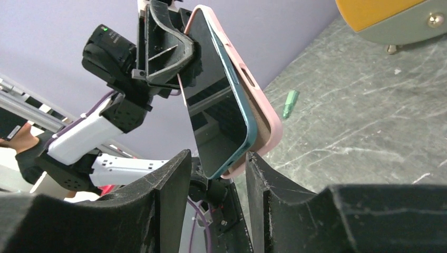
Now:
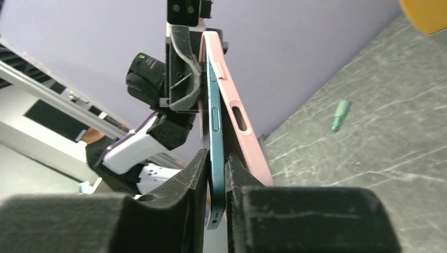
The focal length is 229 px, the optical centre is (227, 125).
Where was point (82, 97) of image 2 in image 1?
[15, 88]
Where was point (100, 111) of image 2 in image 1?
[40, 103]
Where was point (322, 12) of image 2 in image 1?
[272, 10]
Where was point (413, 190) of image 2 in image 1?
[349, 160]
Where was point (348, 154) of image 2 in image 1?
[297, 137]
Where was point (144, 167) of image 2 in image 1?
[98, 158]
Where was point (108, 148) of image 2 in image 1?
[54, 136]
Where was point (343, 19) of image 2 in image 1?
[291, 18]
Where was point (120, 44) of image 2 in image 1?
[66, 28]
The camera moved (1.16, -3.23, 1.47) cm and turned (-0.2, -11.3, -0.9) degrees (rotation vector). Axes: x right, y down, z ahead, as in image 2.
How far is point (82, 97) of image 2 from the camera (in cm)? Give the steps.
In image 1: (15, 88)
Lens distortion: small
With the camera's turn undone = (15, 88) rotated by (0.2, 11.3, 0.9) degrees = (87, 90)
Disparity in y = 90 - 97 = -7 px, too small to triangulate
Depth by eye ≈ 80.6 cm
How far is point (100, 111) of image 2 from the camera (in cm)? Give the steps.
In image 1: (40, 103)
Lens distortion: small
With the camera's turn undone = (40, 103) rotated by (0.2, 11.3, 0.9) degrees = (106, 103)
Disparity in y = 103 - 111 = -8 px, too small to triangulate
Depth by eye ≈ 86.2 cm
